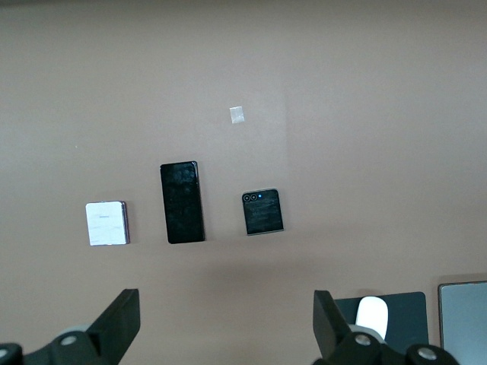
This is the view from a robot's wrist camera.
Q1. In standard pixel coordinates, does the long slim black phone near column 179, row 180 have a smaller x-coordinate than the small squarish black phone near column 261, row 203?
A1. yes

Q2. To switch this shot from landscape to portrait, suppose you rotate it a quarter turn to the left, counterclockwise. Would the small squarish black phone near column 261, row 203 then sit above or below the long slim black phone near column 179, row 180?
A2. above

